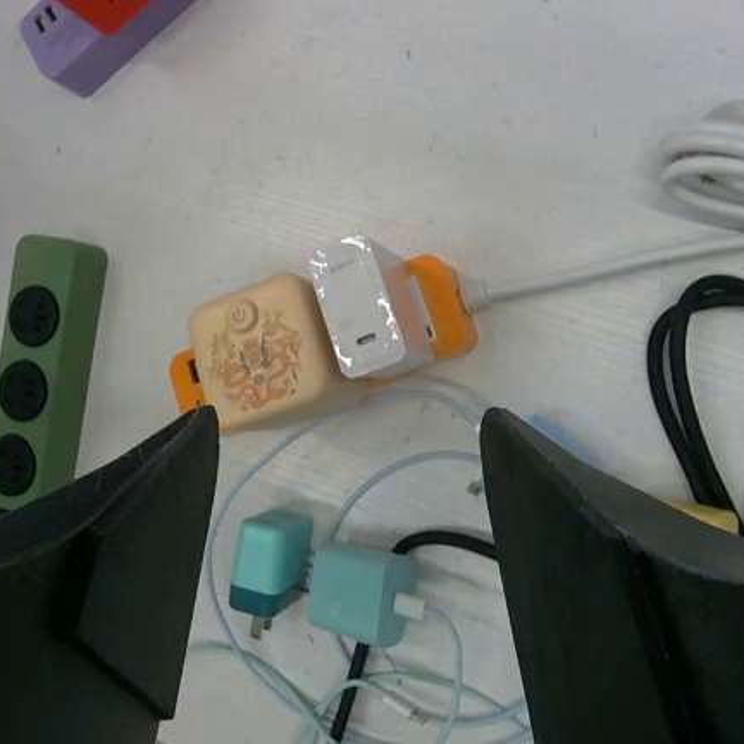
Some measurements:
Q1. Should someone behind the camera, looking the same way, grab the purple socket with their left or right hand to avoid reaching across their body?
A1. Left.

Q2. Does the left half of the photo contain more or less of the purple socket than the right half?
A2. More.

